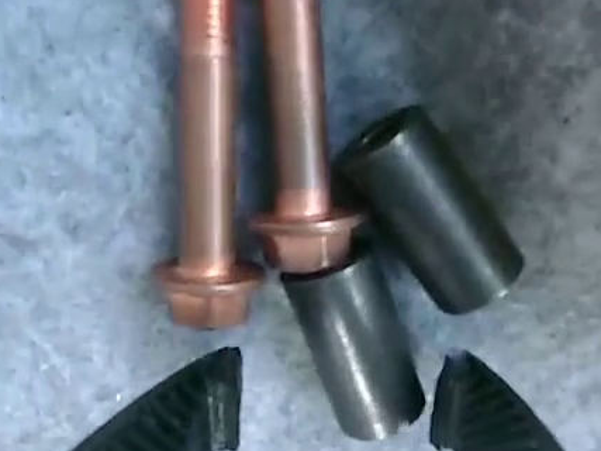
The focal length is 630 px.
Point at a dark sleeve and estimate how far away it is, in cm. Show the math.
Location: (353, 344)
Opposite edges: (312, 360), (403, 324)
Size in pixels = sqrt((403 - 312)^2 + (360 - 324)^2) = 98 px
Actual size: about 1.7 cm
Distance from the camera = focal length * actual size / size in pixels = 630 * 1.7 / 98 = 10.9 cm
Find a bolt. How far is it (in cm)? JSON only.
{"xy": [296, 81], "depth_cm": 10.3}
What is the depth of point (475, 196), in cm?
10.5
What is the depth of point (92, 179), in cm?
11.4
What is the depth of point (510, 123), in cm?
11.7
